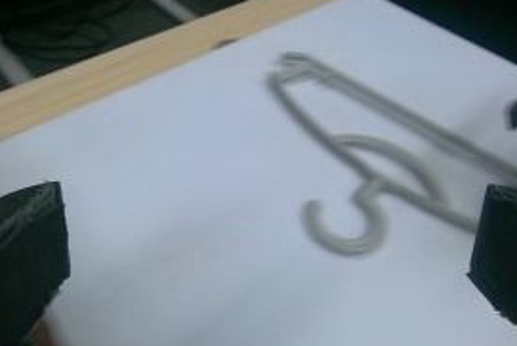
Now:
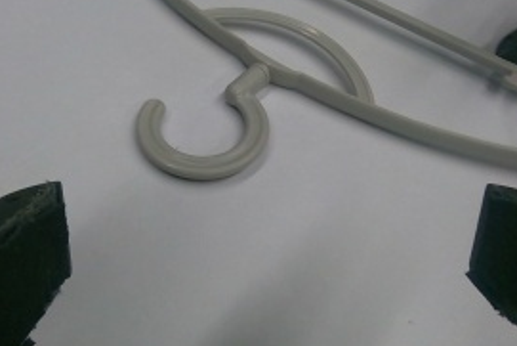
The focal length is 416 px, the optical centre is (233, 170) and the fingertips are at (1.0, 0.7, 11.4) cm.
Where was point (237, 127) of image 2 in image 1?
[365, 219]
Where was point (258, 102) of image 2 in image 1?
[378, 204]
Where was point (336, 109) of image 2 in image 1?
[427, 210]
